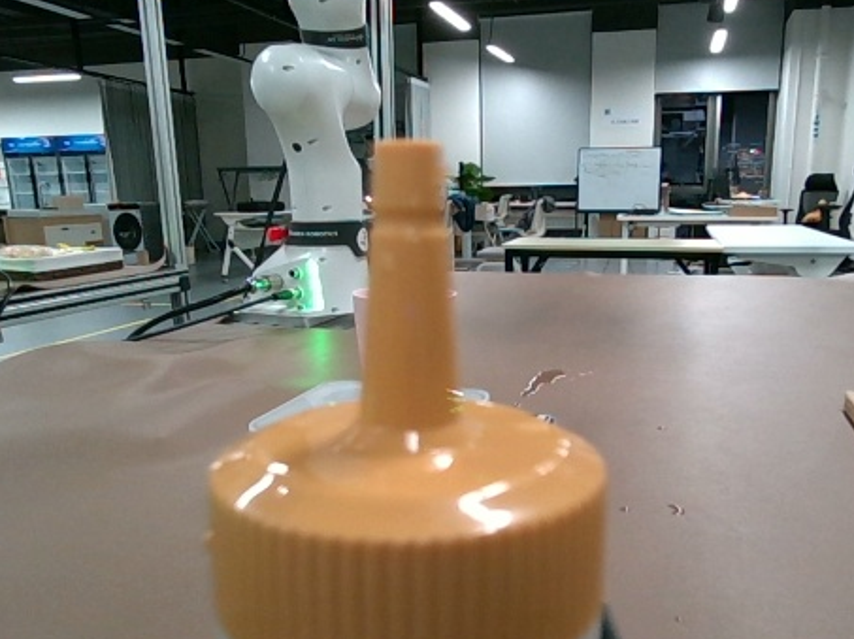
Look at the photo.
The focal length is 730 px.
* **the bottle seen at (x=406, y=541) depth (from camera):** 82 mm
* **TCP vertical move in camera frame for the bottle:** up
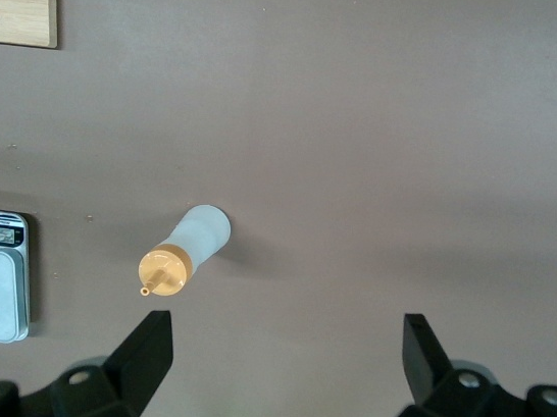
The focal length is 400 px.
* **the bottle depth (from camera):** 492 mm
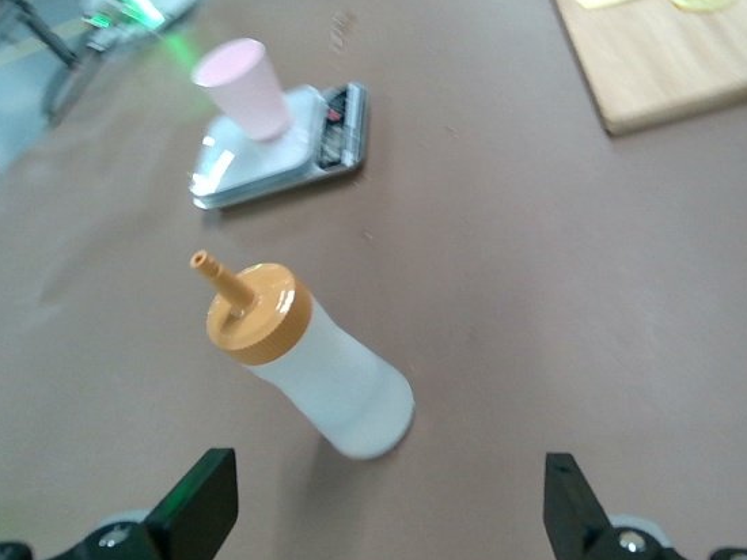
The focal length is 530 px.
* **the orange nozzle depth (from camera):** 253 mm
